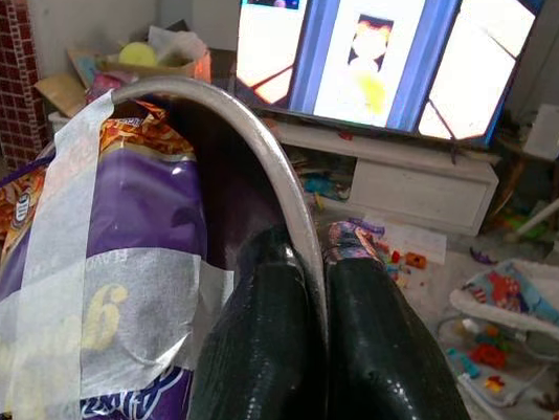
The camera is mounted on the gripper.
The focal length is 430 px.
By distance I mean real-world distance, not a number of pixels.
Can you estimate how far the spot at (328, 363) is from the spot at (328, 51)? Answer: 173.5 cm
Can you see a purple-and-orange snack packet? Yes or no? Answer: yes
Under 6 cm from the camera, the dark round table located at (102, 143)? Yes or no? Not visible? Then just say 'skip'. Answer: skip
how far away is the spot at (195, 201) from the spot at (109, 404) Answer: 5.6 cm
